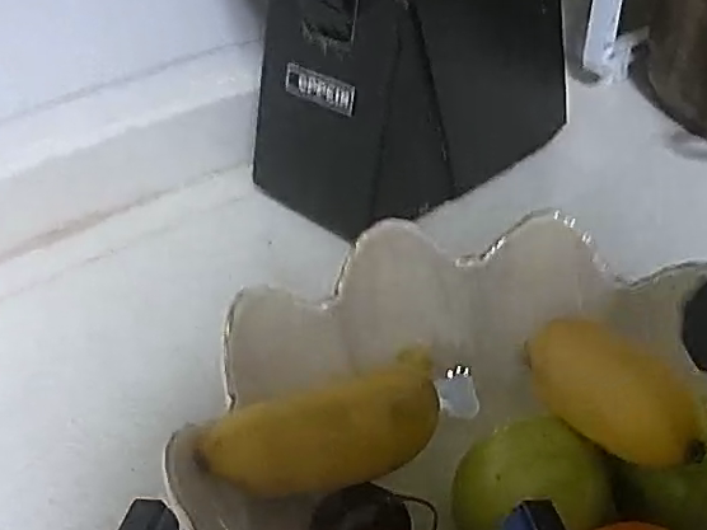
Q: If the gripper ignored the item closer to the image's top edge, which of the banana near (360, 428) or the black knife block near (396, 118) would it pick?
A: The banana
Q: Which would a tape measure from the camera show a smaller reading for, the black knife block near (396, 118) or the banana?
A: The banana
Q: If a function returns true when its first argument is nearer the camera, does `check(the banana, the black knife block near (396, 118))` return true?
A: Yes
